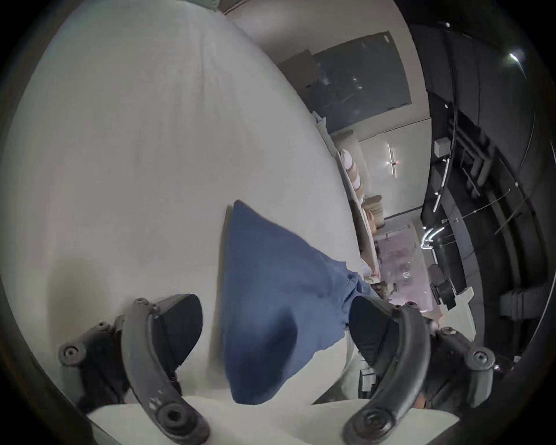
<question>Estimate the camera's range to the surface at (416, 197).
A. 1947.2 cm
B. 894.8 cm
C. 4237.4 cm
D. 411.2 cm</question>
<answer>D</answer>
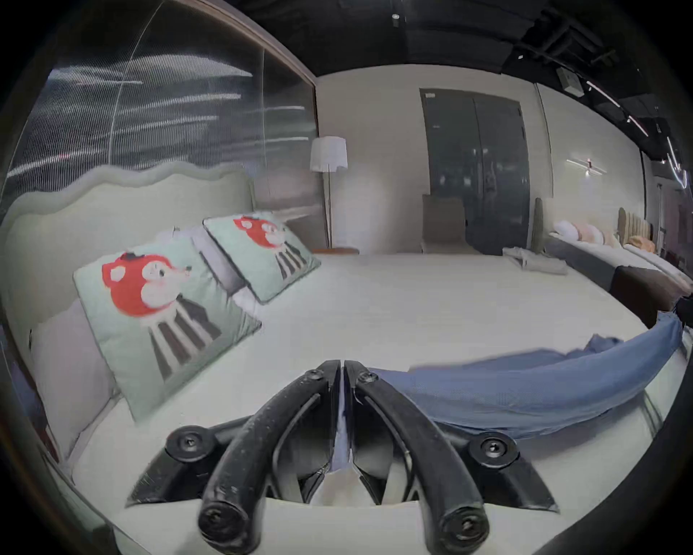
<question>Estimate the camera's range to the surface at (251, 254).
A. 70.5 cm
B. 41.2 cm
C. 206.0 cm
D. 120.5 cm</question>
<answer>A</answer>
